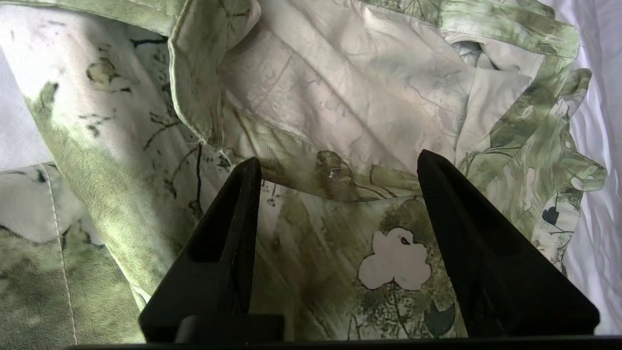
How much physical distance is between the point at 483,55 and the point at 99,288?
0.309 meters

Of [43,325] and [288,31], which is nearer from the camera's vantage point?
[43,325]

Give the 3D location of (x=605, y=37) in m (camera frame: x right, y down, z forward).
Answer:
(0.526, -0.257, 0.554)

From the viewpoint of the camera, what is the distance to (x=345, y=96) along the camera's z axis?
0.201 m

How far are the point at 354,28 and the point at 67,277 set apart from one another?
8.13 inches

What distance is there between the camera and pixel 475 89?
0.840 ft

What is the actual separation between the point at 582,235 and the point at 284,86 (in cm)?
49.2

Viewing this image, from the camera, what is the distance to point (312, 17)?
0.640 feet

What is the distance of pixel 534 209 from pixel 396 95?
22.8 cm

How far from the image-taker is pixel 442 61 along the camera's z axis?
0.249 meters

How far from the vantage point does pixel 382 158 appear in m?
0.208

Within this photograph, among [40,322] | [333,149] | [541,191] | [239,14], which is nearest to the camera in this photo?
[40,322]

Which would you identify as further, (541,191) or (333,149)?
(541,191)

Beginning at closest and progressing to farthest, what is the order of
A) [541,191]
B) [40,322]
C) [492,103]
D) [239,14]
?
1. [40,322]
2. [239,14]
3. [492,103]
4. [541,191]

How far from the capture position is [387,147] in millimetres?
210

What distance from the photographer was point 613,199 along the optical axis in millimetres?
522

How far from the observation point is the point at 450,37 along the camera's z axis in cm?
26.8

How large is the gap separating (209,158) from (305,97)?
69mm

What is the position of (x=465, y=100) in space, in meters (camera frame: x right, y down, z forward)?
(0.127, -0.066, 0.253)

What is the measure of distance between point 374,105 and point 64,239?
0.179m

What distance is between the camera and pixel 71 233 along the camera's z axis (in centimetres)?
11.9

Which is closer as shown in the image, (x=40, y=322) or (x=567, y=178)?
(x=40, y=322)

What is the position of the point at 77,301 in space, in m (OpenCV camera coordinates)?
(-0.085, 0.044, 0.115)
